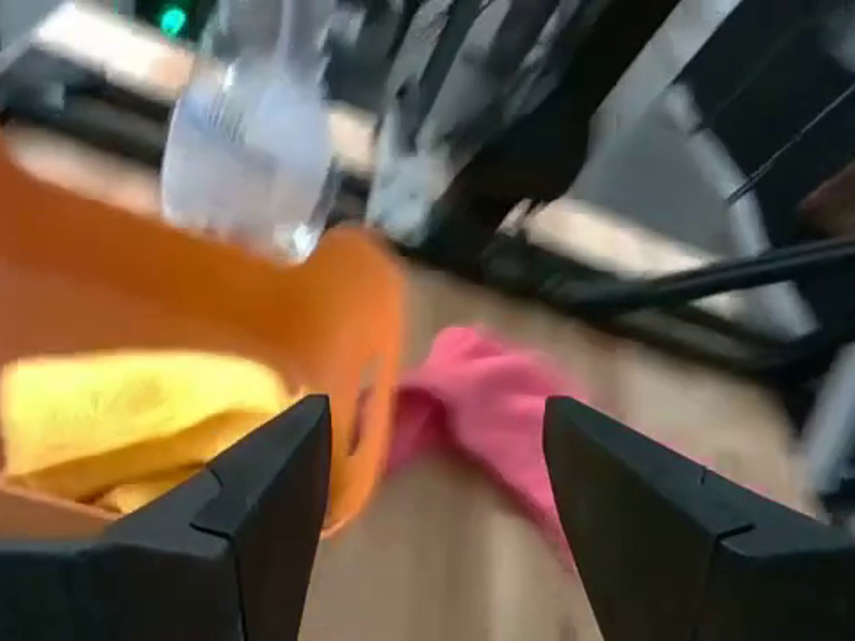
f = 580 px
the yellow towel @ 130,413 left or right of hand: left
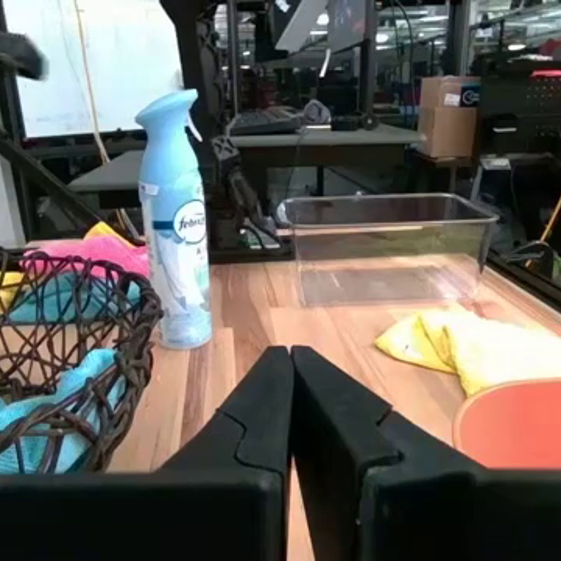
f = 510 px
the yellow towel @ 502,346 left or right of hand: right
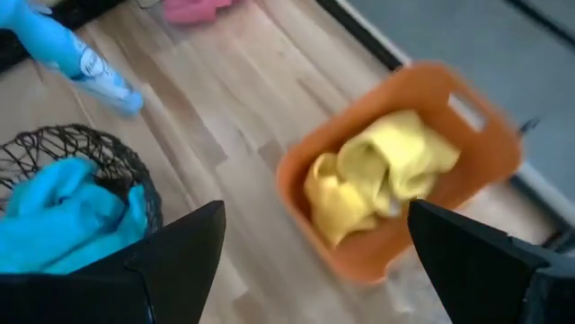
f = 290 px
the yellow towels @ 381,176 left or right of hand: right
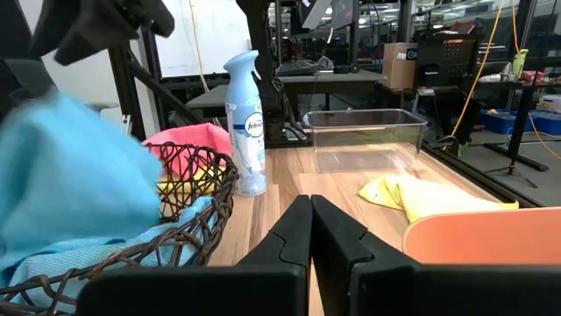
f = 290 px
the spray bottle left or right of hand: left
